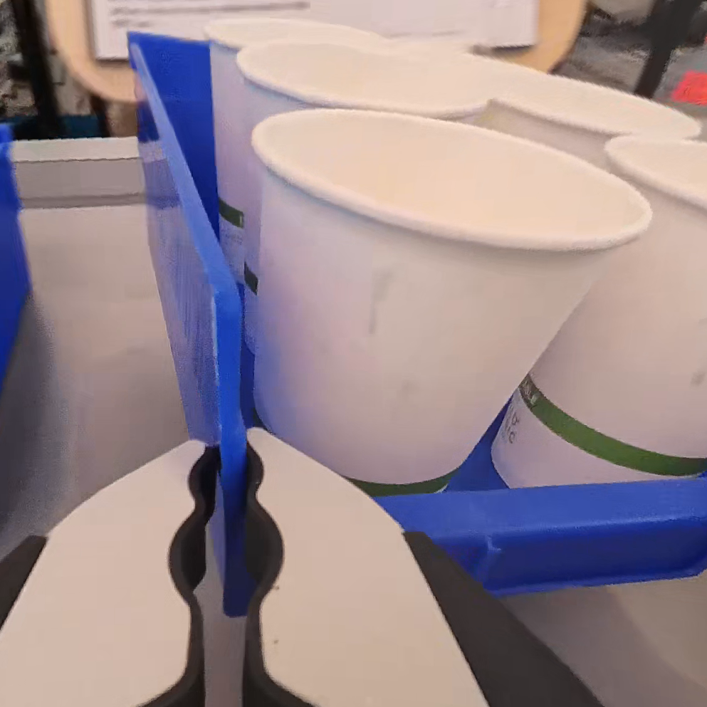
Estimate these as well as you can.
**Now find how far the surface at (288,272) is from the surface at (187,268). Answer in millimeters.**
I'd say 30 mm.

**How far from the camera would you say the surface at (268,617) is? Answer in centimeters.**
Looks like 7.3 cm.

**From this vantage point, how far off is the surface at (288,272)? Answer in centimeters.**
13.4 cm, roughly.

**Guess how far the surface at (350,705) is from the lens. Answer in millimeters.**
61 mm, roughly.

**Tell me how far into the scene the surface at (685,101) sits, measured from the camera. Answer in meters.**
Roughly 1.842 m from the viewpoint.

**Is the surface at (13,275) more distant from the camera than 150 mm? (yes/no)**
yes

